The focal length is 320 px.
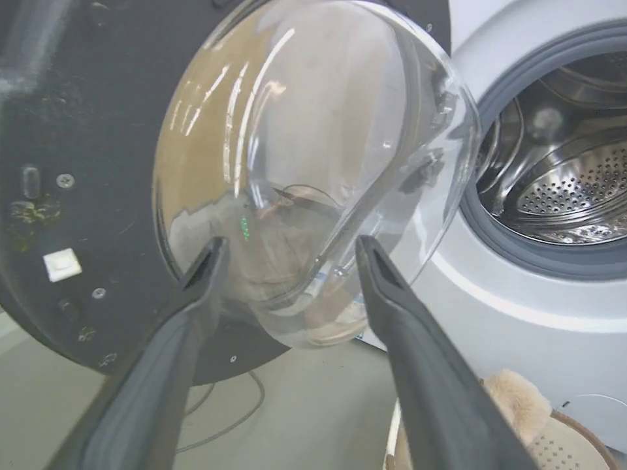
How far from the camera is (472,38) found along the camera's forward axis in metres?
0.40

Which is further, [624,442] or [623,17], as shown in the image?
[624,442]

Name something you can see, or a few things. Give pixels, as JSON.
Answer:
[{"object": "bulging clear glass bowl", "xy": [309, 162]}]

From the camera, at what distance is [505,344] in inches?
22.19

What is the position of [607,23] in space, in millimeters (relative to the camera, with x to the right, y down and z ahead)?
(332, -239, 342)

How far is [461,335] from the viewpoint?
0.59 m

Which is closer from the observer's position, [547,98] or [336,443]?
[336,443]

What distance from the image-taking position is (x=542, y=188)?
2.533 feet

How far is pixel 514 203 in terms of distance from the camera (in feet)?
2.67

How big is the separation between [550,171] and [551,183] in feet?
0.10

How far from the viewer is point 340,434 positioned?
575 millimetres

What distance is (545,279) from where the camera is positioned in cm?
50.2

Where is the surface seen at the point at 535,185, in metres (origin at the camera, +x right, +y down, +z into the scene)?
(0.537, -0.119, 0.777)

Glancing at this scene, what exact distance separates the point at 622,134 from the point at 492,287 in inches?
18.73

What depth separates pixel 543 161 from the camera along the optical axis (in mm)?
746

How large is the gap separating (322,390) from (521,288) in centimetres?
41.0

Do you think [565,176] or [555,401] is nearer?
[555,401]

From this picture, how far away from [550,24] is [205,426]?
31.03 inches
